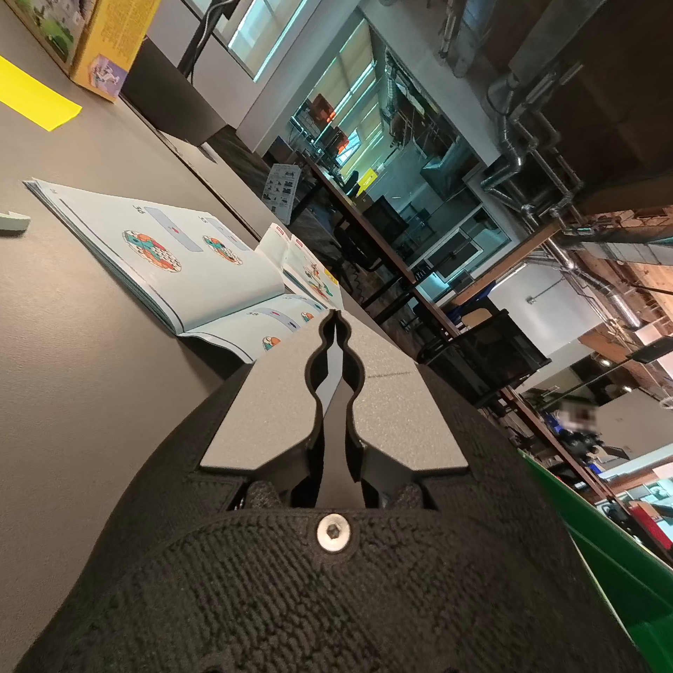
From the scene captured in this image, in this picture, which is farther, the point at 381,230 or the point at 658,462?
the point at 658,462

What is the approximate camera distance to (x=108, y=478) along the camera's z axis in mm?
110

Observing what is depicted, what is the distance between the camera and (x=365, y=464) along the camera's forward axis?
72mm

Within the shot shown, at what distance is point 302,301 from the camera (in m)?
0.306

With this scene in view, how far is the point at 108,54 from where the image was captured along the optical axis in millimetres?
297

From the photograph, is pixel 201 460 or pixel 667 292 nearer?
pixel 201 460

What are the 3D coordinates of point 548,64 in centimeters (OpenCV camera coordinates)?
(218.7, -280.1, 291.0)

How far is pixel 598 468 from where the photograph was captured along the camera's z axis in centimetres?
456.3

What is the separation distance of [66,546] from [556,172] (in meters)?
5.705

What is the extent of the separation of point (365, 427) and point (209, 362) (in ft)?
0.469

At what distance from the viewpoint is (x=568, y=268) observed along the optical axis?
466.9 cm

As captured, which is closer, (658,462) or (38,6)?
(38,6)

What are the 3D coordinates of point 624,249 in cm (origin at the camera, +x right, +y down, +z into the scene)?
(341.5, -103.3, 334.9)

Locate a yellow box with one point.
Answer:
(105, 47)

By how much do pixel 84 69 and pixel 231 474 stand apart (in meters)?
0.452

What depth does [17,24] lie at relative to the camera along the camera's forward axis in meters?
0.287

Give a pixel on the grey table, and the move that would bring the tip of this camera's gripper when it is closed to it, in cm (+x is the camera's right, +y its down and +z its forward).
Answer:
(73, 364), offset (-11.7, 2.6, -2.7)

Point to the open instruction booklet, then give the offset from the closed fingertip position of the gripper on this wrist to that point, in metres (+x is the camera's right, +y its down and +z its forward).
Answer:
[164, 247], offset (-0.133, -0.055, 0.066)

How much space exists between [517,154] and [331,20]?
125.91 inches

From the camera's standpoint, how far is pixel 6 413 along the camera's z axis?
3.96 inches
